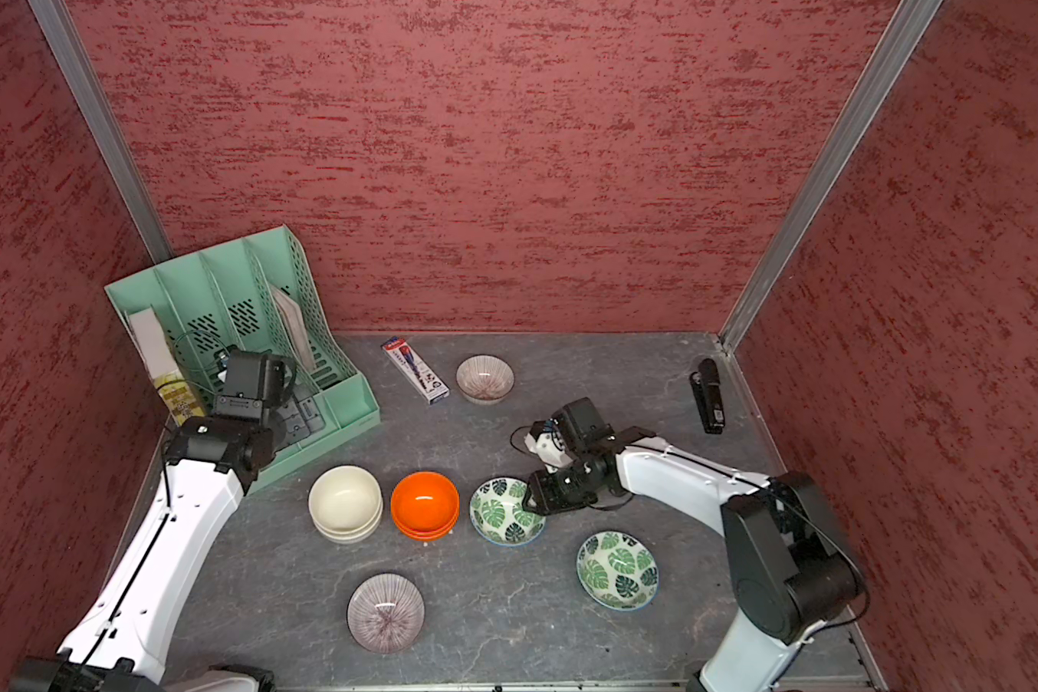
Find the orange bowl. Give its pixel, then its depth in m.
(424, 506), 0.928 m
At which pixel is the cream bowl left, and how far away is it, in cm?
(346, 501), 92.7 cm
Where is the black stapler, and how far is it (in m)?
(705, 381), 1.136 m
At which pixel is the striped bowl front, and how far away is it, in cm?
(385, 612), 84.3 cm
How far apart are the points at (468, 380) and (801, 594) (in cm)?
71.8
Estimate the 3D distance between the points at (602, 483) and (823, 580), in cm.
27.1
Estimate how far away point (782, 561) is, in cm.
48.4
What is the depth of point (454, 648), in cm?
82.4
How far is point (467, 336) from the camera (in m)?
1.239
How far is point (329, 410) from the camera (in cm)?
101.9
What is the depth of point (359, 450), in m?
1.045
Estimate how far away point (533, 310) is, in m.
1.221
